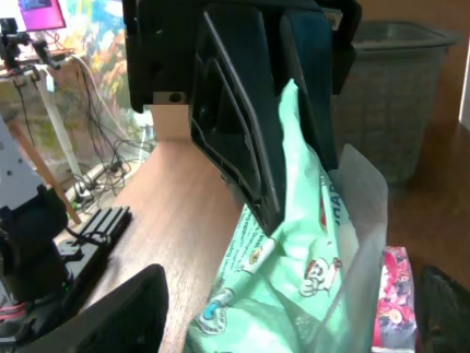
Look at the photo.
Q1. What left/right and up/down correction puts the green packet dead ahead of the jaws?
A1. 0.0 inches left and 0.2 inches up

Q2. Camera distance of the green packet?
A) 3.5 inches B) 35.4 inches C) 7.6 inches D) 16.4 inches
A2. A

